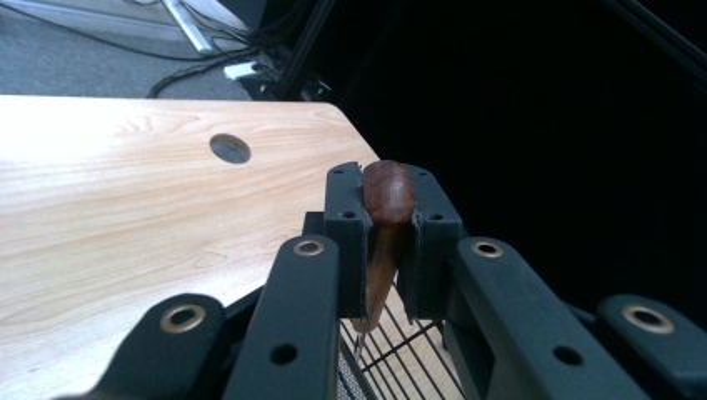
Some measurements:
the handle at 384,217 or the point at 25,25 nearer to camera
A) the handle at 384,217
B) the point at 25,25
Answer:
A
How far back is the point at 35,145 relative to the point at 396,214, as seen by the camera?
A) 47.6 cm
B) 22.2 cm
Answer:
B
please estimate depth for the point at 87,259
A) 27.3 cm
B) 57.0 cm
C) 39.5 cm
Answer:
A
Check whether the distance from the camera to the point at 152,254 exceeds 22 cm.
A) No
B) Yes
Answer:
B
